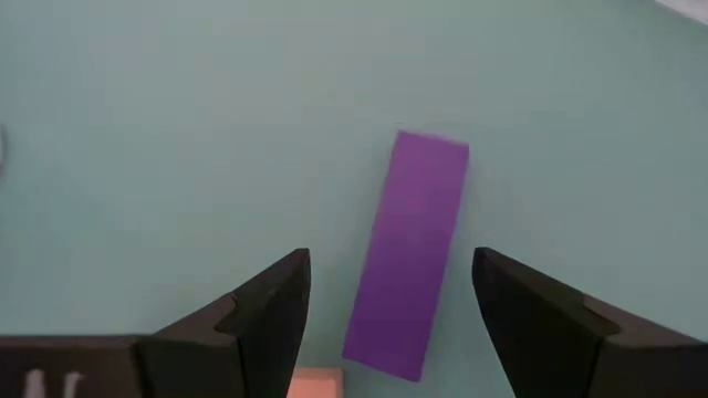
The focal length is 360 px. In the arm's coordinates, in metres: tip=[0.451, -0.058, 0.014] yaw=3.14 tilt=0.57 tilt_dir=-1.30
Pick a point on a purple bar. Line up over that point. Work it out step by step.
Purple bar: at (407, 253)
Spot straight below the gripper: (391, 261)
Gap right in the picture ≈ 0.005 m
Gap up in the picture ≈ 0.003 m
Picture right, in the arm's axes = (cos(yaw), sin(yaw)) = (cos(3.14), sin(3.14)) = (-1.000, 0.002)
Picture up, in the arm's axes = (-sin(yaw), cos(yaw)) = (-0.002, -1.000)
Move = gap right × picture right + gap up × picture up = 0.005 × (-1.000, 0.002) + 0.003 × (-0.002, -1.000) = (-0.005, -0.003) m
New position = tip + move = (0.451, -0.058) + (-0.005, -0.003) = (0.446, -0.061) m
Length of the move = √((-0.005)² + (-0.003)²) = 0.006 m
Already lined up (within 0.02 m)? 0.006 < 0.02, so yes
